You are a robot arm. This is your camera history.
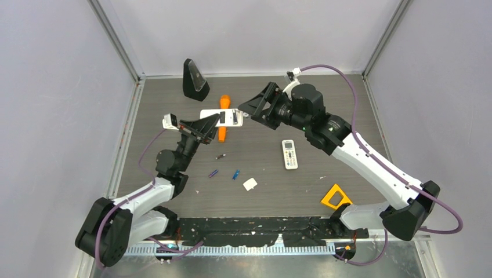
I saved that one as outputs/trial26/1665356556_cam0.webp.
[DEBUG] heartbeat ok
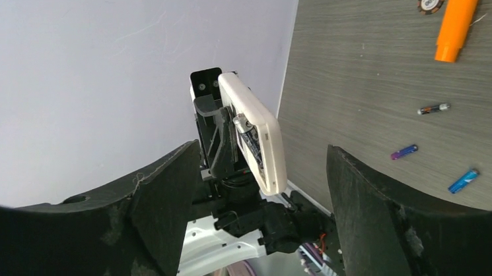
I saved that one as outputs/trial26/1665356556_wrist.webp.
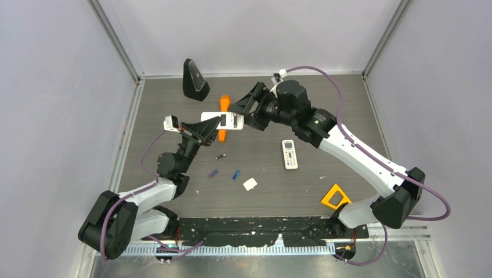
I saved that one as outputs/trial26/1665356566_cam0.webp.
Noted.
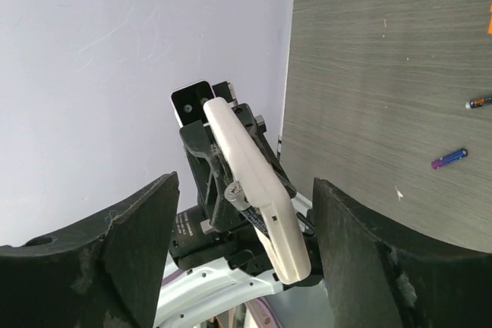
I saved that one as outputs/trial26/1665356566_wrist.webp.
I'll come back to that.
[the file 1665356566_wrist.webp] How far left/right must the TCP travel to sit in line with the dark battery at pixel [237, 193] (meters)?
left by 0.003
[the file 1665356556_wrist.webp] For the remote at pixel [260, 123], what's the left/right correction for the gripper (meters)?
left by 0.001
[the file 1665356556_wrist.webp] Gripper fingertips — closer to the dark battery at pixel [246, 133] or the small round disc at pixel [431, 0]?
dark battery
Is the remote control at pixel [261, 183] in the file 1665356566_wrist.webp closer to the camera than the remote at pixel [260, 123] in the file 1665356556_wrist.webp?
yes
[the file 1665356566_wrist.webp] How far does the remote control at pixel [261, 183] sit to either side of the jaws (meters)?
right by 0.008
